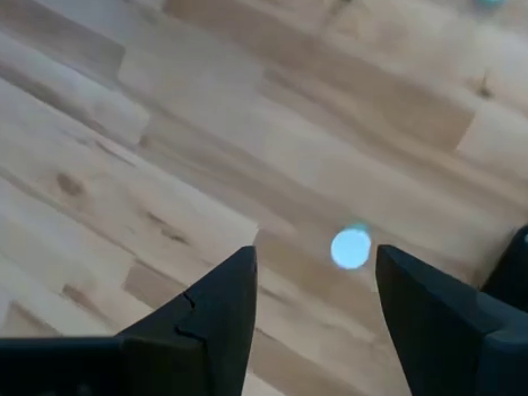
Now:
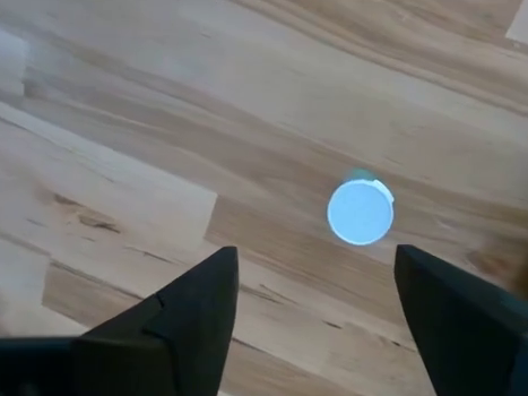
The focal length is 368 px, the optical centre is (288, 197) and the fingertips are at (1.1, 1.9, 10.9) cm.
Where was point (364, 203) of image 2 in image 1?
[354, 244]
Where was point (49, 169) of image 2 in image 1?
[146, 194]
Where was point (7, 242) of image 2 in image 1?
[106, 241]
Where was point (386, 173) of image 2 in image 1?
[373, 225]
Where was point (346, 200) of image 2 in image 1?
[343, 241]
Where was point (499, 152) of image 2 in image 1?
[447, 220]
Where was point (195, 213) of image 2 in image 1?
[243, 237]
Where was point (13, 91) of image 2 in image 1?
[131, 140]
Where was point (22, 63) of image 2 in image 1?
[143, 125]
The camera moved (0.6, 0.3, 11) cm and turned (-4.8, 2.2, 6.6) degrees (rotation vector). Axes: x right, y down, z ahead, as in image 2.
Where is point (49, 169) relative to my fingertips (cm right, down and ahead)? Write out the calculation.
Same point in image 1: (146, 194)
Lens distortion: small
Without the rotation = (146, 194) rotated by (4.8, -2.2, -6.6) degrees = (128, 180)
Parallax in x = 128 - 49 = 79 px
Pixels from centre = 128 - 288 = -160 px
Depth = (focal length * move right - pixels from centre * move ahead) / parallax = (368 * 0.6 - (-160) * 11) / 79 = (220.8 - (-1760)) / 79 = 1980.8 / 79 = 25.1 cm
Right of the camera ~ -16.5 cm
Down from the camera ~ -2.0 cm
From the fingertips = (right, down, depth) - fingertips = (-16.5, -2.0, 25.1) - (1.1, 1.9, 10.9) = (-17.6, -3.9, 14.2) cm
Between the fingers? no
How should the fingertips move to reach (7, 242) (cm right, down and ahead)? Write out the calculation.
Same point in image 1: (106, 241)
Lens distortion: small
Without the rotation = (106, 241) rotated by (4.8, -2.2, -6.6) degrees = (94, 232)
Parallax in x = 94 - 7 = 87 px
Pixels from centre = 94 - 288 = -194 px
Depth = (focal length * move right - pixels from centre * move ahead) / parallax = (368 * 0.6 - (-194) * 11) / 87 = (220.8 - (-2134)) / 87 = 2354.8 / 87 = 27.1 cm
Right of the camera ~ -21.0 cm
Down from the camera ~ 3.3 cm
From the fingertips = (right, down, depth) - fingertips = (-21.0, 3.3, 27.1) - (1.1, 1.9, 10.9) = (-22.1, 1.4, 16.2) cm
Between the fingers? no
